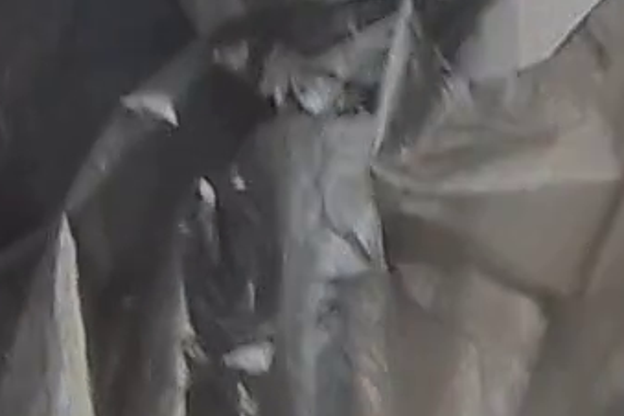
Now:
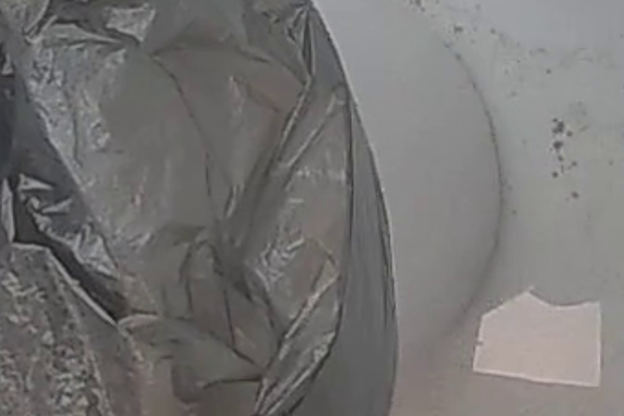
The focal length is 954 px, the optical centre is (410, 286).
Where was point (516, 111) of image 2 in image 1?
out of view
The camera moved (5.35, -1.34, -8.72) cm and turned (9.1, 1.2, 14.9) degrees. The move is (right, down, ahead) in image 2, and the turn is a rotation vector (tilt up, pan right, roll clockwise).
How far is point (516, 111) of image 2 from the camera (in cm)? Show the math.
Same point in image 1: out of view, so can't triangulate
Estimated depth ~ 39.7 cm
